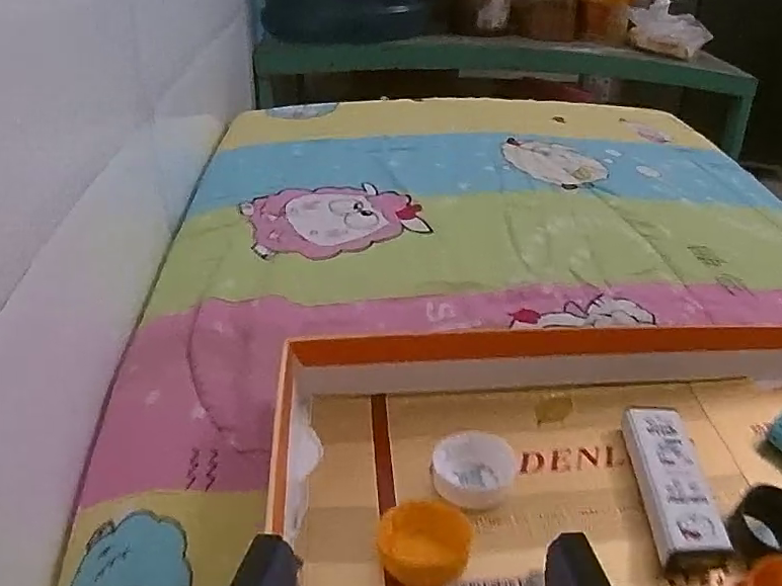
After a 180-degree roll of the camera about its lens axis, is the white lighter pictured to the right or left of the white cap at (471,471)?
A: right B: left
B
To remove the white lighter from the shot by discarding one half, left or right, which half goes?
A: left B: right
B
